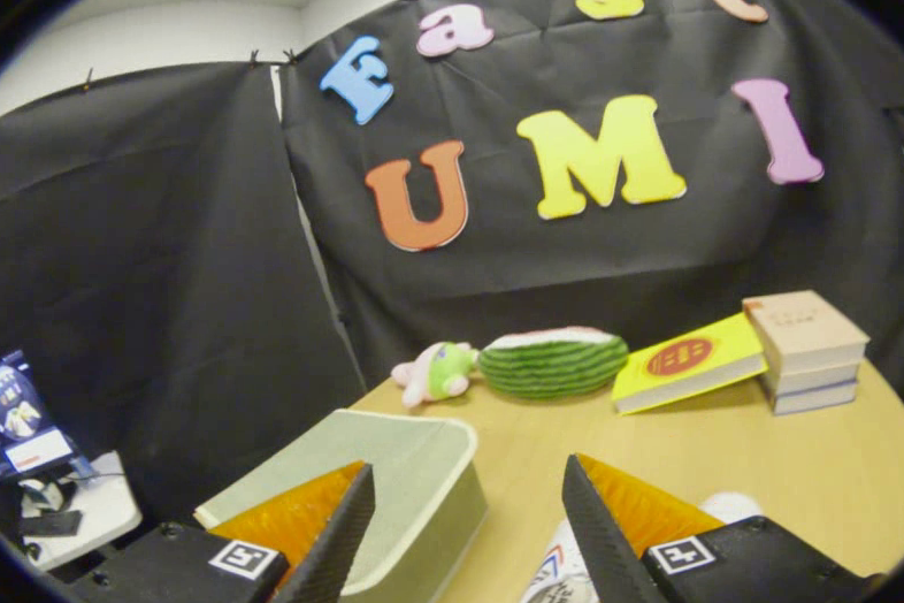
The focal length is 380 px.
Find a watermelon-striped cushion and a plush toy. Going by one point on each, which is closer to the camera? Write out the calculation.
Watermelon-striped cushion: pixel (553, 361), depth ≈ 66.6 cm
Plush toy: pixel (437, 369), depth ≈ 79.3 cm
Compare the depths: 66.6 < 79.3
Closer: watermelon-striped cushion
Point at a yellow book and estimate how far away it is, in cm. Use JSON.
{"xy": [686, 364], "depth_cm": 56.8}
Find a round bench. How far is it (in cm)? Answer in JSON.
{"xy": [756, 448], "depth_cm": 38.7}
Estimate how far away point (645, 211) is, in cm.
78.3
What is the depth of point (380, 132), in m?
1.029
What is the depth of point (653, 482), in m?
0.415
